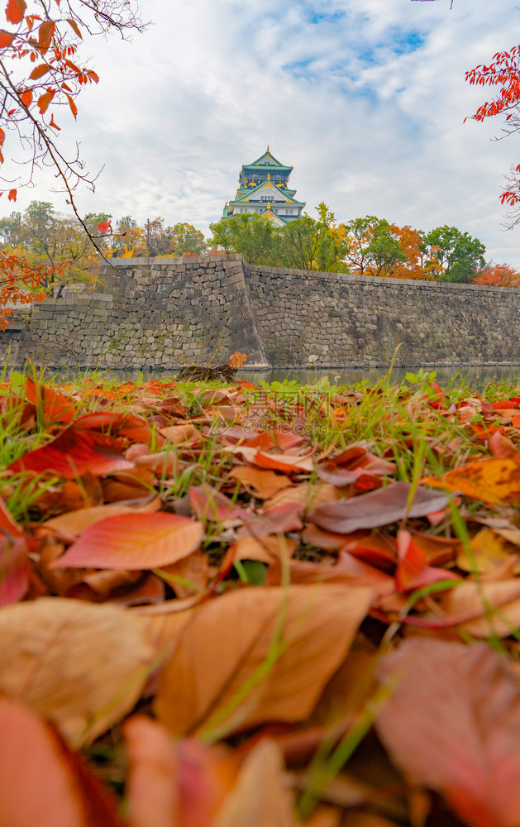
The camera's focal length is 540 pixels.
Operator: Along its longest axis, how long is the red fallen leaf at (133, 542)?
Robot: 9.0 centimeters
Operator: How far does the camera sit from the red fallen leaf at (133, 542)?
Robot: 31.4 centimeters
